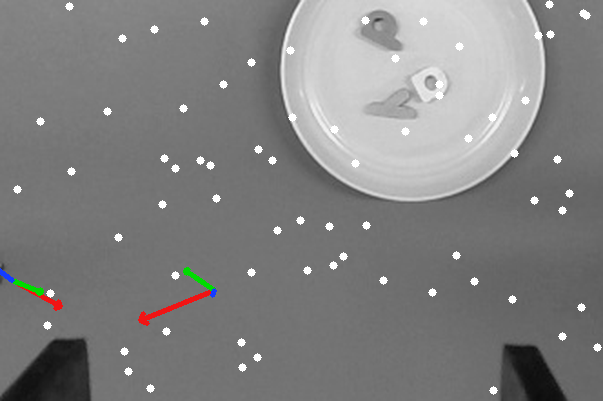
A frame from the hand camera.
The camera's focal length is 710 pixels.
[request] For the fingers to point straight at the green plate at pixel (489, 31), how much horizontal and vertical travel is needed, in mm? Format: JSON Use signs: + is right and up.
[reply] {"right_mm": 124, "up_mm": 71}
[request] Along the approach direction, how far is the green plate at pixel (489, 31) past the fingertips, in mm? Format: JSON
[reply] {"value_mm": 389}
